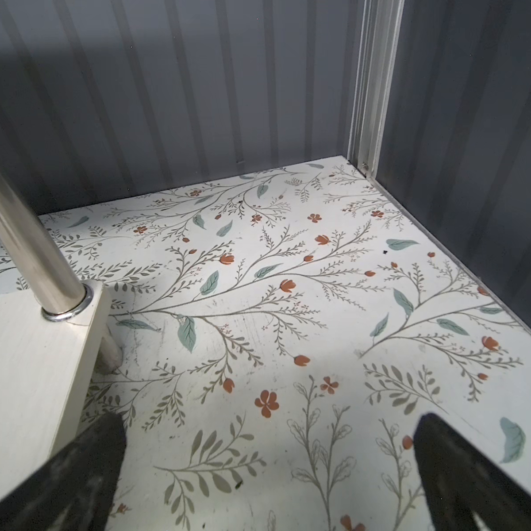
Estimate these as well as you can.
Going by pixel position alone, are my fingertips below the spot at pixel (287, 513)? no
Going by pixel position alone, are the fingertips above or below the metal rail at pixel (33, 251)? below
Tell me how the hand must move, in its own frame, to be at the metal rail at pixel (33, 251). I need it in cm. left by 12.7; up by 1.7; forward by 8.7
